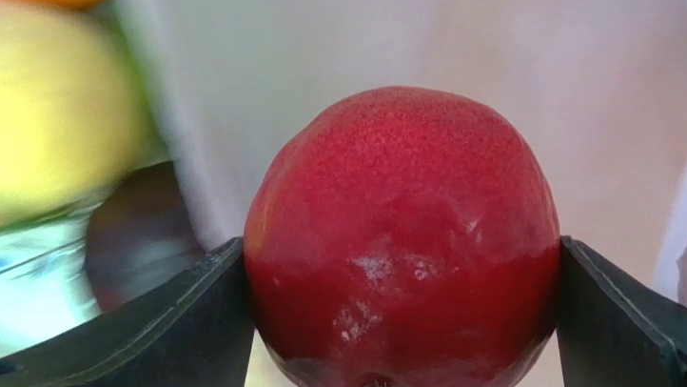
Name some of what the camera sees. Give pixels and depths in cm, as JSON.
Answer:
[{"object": "red fruit", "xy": [401, 226], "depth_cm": 11.5}]

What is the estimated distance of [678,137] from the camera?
25.6 centimetres

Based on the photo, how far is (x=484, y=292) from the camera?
115 mm

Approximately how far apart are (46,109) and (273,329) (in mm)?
126

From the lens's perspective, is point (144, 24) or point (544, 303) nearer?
point (544, 303)

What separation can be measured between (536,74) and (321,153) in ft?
0.54

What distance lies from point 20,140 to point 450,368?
15.9 cm

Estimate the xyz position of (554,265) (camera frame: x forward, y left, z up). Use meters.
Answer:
(0.127, -0.045, -0.015)

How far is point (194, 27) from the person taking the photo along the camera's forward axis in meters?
0.25

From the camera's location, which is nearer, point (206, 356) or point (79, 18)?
point (206, 356)

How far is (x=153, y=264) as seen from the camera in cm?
20.7

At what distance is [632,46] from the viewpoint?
9.87 inches

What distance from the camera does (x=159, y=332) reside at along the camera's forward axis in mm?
96

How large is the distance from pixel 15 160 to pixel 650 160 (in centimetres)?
24.6

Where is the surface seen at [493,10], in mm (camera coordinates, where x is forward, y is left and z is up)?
(262, -66, 80)

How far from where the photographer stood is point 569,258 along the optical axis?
125 mm

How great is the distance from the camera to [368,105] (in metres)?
0.13

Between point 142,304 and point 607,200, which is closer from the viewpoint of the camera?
point 142,304
